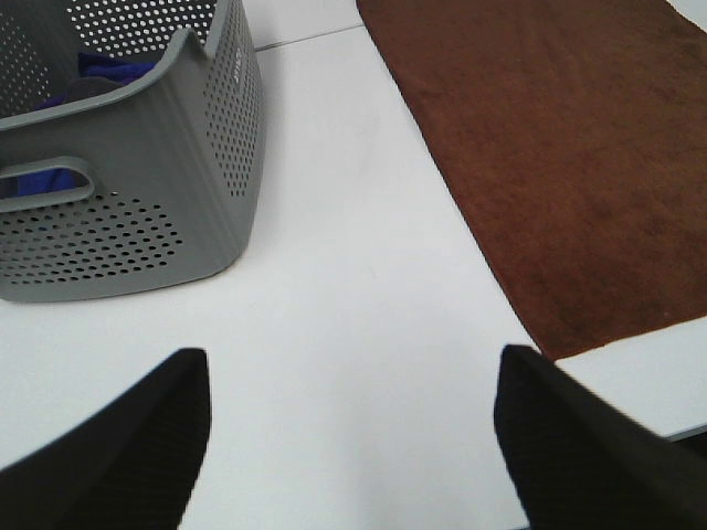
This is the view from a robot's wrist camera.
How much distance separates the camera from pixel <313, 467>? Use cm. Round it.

approx. 36 centimeters

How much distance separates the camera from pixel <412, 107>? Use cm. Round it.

approx. 58 centimeters

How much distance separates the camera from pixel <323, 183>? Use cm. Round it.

approx. 53 centimeters

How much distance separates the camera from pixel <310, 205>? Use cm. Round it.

approx. 51 centimeters

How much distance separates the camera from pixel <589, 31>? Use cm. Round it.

approx. 62 centimeters

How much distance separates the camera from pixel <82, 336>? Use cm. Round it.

approx. 45 centimeters

